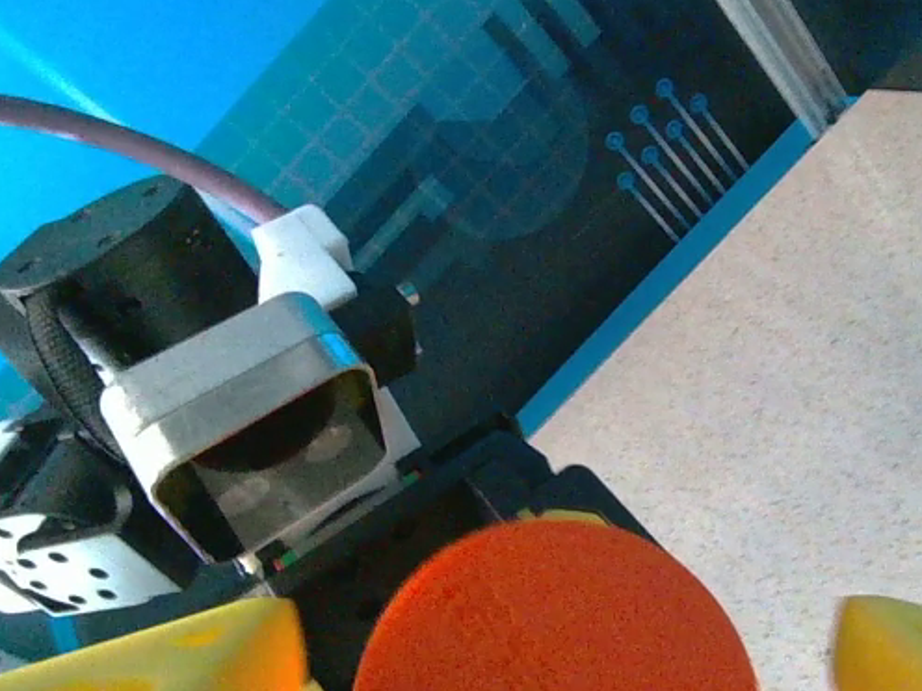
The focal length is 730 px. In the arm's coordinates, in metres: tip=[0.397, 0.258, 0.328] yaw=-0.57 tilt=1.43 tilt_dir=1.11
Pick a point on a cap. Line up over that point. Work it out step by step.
Cap: at (554, 665)
Going straight down, the gripper lands at: (565, 634)
Error right in the image ≈ 0.000 m
Error up in the image ≈ -0.005 m
Image right, in the arm's axes = (cos(yaw), sin(yaw)) = (cos(-0.57), sin(-0.57)) = (0.842, -0.540)
Image up, in the arm's axes = (-sin(yaw), cos(yaw)) = (0.540, 0.842)
Move = error right * image right + error up * image up = 0.000 * (0.842, -0.540) + (-0.005) * (0.540, 0.842) = (-0.003, -0.004) m
Target = tip + move = (0.397, 0.258) + (-0.003, -0.004) = (0.394, 0.254) m
Length of the move = sqrt((-0.003)^2 + (-0.004)^2) = 0.005 m
Lined up before moving (within 0.02 m)? 0.005 < 0.02, so yes
